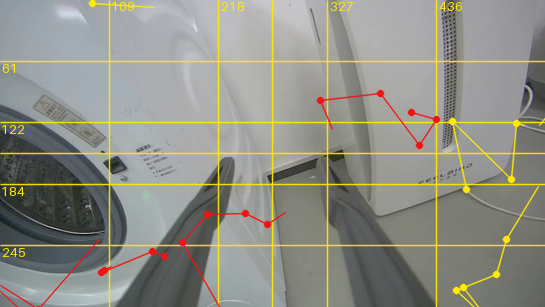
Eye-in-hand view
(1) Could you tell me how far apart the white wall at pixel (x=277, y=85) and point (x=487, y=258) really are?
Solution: 72.4cm.
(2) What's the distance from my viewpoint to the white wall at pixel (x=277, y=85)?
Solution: 74.2cm.
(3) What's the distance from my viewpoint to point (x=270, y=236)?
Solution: 55.5cm.
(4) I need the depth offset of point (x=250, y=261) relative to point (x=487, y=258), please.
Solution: -6.3cm.
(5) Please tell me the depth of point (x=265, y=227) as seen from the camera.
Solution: 54.8cm.
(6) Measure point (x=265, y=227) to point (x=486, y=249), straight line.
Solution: 50.9cm.
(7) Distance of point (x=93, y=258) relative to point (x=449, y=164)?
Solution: 80.2cm.
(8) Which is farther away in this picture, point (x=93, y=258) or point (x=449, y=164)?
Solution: Point (x=449, y=164).
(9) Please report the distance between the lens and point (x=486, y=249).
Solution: 44.6cm.
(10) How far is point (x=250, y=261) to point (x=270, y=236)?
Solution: 19.3cm.
